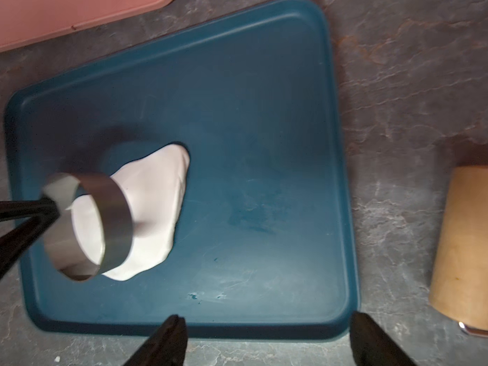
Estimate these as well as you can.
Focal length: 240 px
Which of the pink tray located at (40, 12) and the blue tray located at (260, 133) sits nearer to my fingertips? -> blue tray
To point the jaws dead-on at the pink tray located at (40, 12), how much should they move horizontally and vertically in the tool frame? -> 26.7 centimetres to the left, then 14.2 centimetres up
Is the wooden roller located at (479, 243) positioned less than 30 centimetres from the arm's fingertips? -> yep
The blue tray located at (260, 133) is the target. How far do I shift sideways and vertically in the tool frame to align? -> 0.5 centimetres to the left, then 3.7 centimetres up
